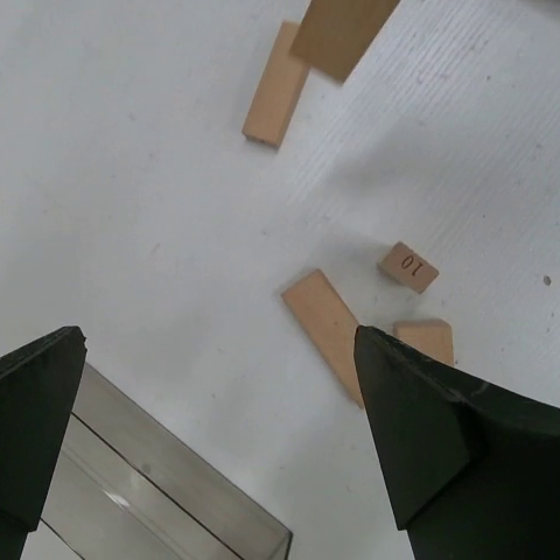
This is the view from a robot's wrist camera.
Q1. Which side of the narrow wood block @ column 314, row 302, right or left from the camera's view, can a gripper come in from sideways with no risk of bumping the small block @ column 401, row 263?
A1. Left.

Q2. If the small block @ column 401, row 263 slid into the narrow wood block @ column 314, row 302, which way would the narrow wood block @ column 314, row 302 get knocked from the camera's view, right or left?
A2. Left.

